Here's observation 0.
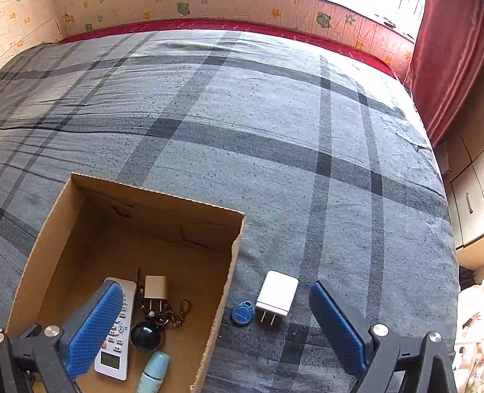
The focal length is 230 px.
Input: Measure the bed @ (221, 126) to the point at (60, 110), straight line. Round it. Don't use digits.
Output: Forty-seven centimetres.
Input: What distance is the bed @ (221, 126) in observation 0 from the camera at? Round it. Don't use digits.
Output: Forty-two centimetres.
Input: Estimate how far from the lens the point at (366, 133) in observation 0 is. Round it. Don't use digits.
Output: Forty-six centimetres.
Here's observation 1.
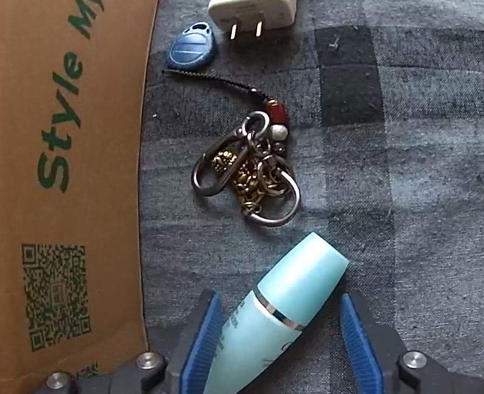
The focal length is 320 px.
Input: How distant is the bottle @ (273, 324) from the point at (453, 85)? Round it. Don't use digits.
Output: Thirteen centimetres.
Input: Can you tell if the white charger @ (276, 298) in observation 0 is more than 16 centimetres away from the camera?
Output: Yes.
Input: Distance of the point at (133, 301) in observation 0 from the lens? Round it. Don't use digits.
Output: Twenty-three centimetres.
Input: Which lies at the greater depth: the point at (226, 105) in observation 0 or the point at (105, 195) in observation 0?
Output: The point at (226, 105) in observation 0.
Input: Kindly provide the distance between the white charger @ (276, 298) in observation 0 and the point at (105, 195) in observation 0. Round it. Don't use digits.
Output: Twenty-four centimetres.
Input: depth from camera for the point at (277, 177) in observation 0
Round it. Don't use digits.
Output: Thirty-seven centimetres.
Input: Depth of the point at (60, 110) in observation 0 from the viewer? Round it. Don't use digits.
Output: Forty-five centimetres.
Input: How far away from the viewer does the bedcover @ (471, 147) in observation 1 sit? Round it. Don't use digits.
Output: Eleven centimetres.
